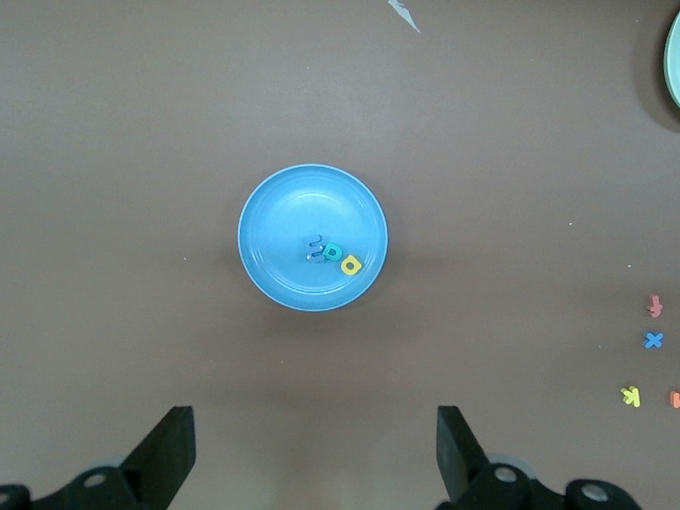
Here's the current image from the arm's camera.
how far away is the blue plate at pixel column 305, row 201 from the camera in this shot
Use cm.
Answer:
roughly 54.9 centimeters
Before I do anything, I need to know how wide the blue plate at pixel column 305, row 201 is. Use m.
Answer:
roughly 0.196 meters
